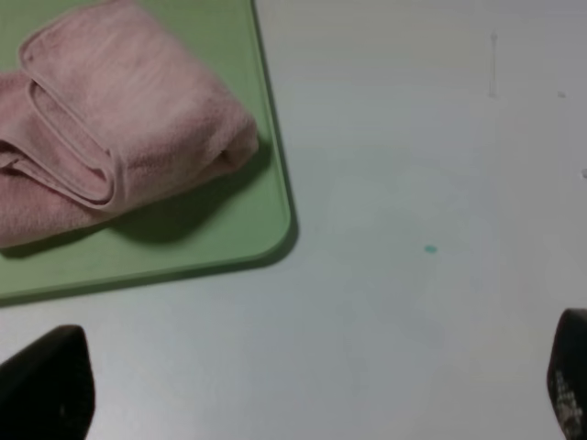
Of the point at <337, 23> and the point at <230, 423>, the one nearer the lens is the point at <230, 423>.
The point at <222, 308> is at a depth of 38 centimeters.
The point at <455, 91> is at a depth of 48 centimeters.
